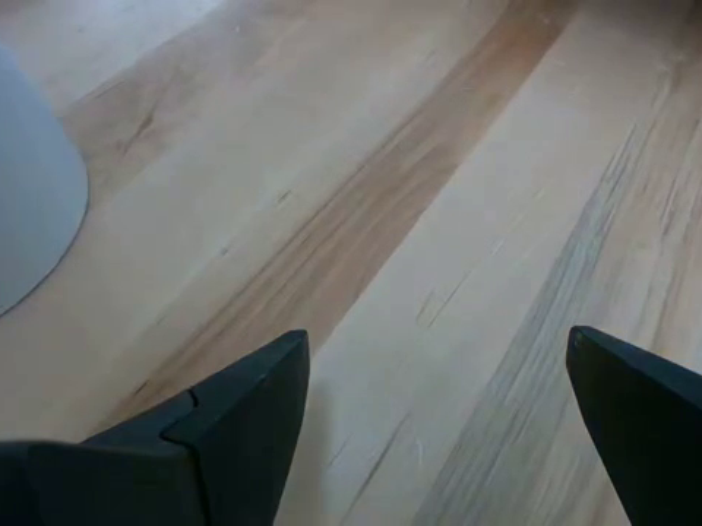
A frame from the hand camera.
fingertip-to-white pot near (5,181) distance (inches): 4
